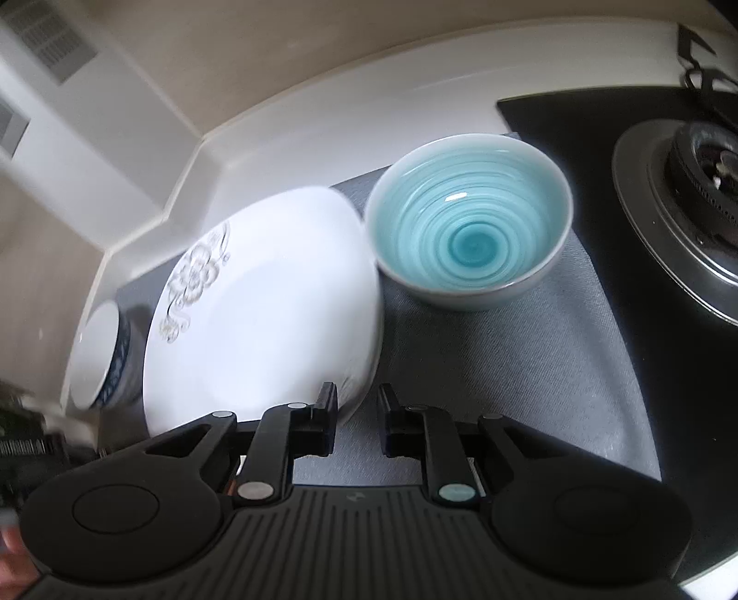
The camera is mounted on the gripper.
For the spot at (270, 128) versus the spot at (555, 130), closer to the camera is the spot at (555, 130).
The distance between the lens and the spot at (431, 394) is 19 cm.
Measured from the camera, the spot at (404, 355) is 20 cm away.
The spot at (233, 80) appears at a camera distance of 33 cm.
Looking at the spot at (187, 373) and the spot at (465, 472), the one further back is the spot at (187, 373).
